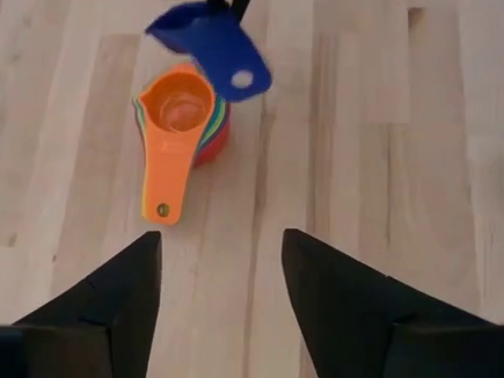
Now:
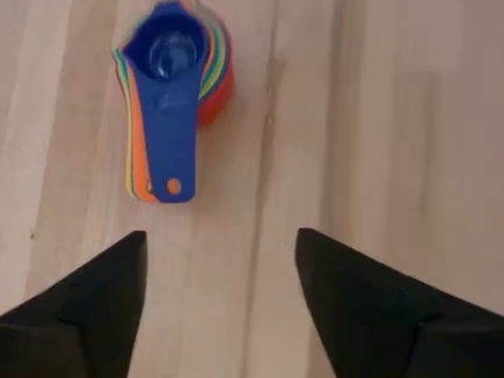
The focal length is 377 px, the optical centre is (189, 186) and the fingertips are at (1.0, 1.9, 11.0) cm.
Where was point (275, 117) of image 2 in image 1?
[267, 157]
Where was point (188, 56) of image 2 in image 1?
[194, 109]
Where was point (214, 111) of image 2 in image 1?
[215, 153]
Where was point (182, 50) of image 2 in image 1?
[189, 104]
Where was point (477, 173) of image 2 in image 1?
[430, 208]
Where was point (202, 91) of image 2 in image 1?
[205, 137]
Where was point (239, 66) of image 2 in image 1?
[236, 118]
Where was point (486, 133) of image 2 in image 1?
[435, 175]
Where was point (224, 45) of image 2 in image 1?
[224, 102]
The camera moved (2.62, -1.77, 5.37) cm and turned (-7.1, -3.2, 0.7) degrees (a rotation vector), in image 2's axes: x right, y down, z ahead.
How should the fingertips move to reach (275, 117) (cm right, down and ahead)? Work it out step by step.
Match in image 1: (267, 157)
Lens distortion: small
Without the rotation = (267, 157) rotated by (7.1, 3.2, -0.7) degrees = (290, 107)
Disparity in x = 290 - 275 = 15 px
Pixels from centre = 290 - 189 = 101 px
Depth = (focal length · move right - pixels from centre · move ahead) / disparity = (377 · 2.62 - 101 · 5.37) / 15 = (987.74 - 542.37) / 15 = 445.37 / 15 = 29.7 cm
Right of the camera = (x - centre x) · depth / focal length = (275 - 189) · 29.7 / 377 = 6.8 cm
Down from the camera = (y - centre y) · depth / focal length = (117 - 186) · 29.7 / 377 = -5.4 cm
Offset = (right, down, depth) - fingertips = (6.8, -5.4, 29.7) - (1.0, 1.9, 11.0) = (5.8, -7.3, 18.7) cm
Between the fingers? no
